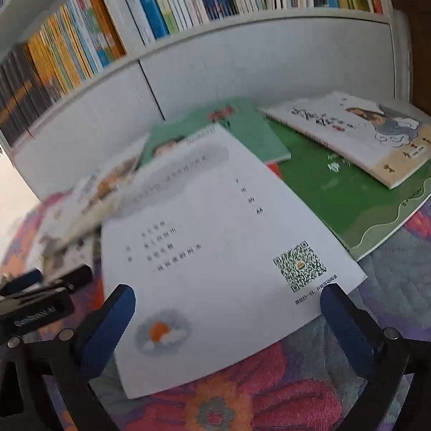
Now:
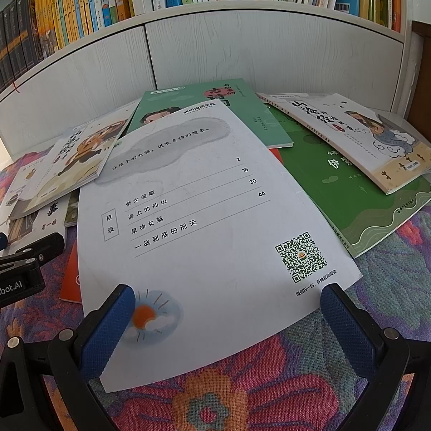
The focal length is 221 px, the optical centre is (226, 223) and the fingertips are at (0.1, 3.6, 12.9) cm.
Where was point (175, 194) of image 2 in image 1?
[182, 221]
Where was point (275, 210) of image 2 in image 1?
[272, 225]
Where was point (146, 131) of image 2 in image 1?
[154, 165]
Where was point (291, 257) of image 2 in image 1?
[289, 267]
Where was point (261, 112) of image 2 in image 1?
[260, 127]
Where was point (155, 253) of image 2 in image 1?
[167, 277]
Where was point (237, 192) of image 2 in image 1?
[237, 213]
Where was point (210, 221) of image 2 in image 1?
[214, 243]
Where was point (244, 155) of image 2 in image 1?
[242, 176]
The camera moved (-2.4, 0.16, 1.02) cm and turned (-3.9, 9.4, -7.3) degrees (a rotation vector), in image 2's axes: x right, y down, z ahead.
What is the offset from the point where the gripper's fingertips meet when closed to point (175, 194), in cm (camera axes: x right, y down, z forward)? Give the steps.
In image 1: (182, 221)
Lens distortion: small
With the camera's turn undone = (182, 221) rotated by (3.9, -9.4, 7.3) degrees = (144, 197)
Parallax in x = 144 - 175 = -31 px
Pixels from centre = 144 - 226 = -82 px
Depth = (focal length · move right - pixels from centre · move ahead) / parallax = (221 · (-2.4) - (-82) · 1.02) / (-31) = (-530.4 - (-83.64)) / (-31) = -446.76 / (-31) = 14.4 cm
Right of the camera = (x - centre x) · depth / focal length = (175 - 226) · 14.4 / 221 = -3.3 cm
Down from the camera = (y - centre y) · depth / focal length = (194 - 223) · 14.4 / 221 = -1.9 cm
Offset = (right, down, depth) - fingertips = (-3.3, -1.9, 14.4) - (0.1, 3.6, 12.9) = (-3.4, -5.5, 1.5) cm
If I closed now, would that point be between the fingertips? no
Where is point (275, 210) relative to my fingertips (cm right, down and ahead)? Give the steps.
In image 1: (272, 225)
Lens distortion: small
With the camera's turn undone = (272, 225) rotated by (3.9, -9.4, 7.3) degrees = (236, 213)
Parallax in x = 236 - 275 = -39 px
Pixels from centre = 236 - 226 = 10 px
Depth = (focal length · move right - pixels from centre · move ahead) / parallax = (221 · (-2.4) - 10 · 1.02) / (-39) = (-530.4 - 10.2) / (-39) = -540.6 / (-39) = 13.9 cm
Right of the camera = (x - centre x) · depth / focal length = (275 - 226) · 13.9 / 221 = 3.1 cm
Down from the camera = (y - centre y) · depth / focal length = (210 - 223) · 13.9 / 221 = -0.8 cm
Offset = (right, down, depth) - fingertips = (3.1, -0.8, 13.9) - (0.1, 3.6, 12.9) = (3.0, -4.4, 1.0) cm
If I closed now, would that point be between the fingertips? no
